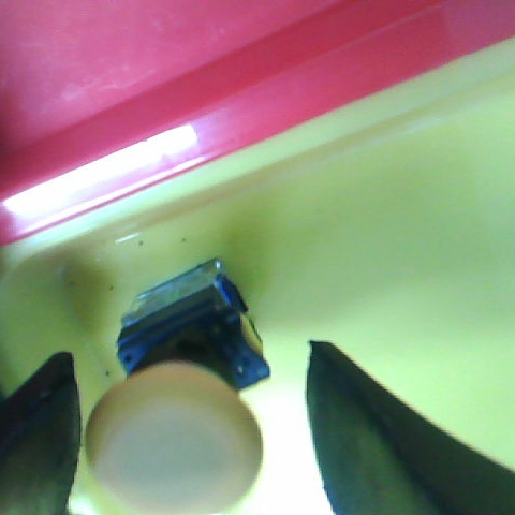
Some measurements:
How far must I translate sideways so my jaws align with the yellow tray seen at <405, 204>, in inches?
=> 2.6 inches to the right
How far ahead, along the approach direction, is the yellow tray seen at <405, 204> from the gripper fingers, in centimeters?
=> 6.4 centimeters
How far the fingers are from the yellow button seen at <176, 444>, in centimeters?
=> 1.3 centimeters
